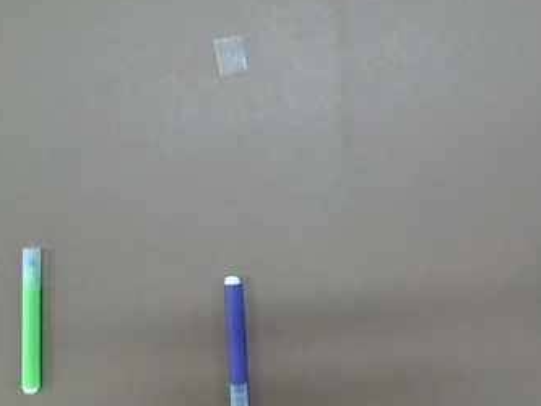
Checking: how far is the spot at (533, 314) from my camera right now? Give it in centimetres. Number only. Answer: 54.8
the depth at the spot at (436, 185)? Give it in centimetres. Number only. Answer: 54.8
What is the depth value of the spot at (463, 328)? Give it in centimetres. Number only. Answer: 55.2
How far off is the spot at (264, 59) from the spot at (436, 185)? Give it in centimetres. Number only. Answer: 18.6
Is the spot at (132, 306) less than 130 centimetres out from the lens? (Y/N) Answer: Y
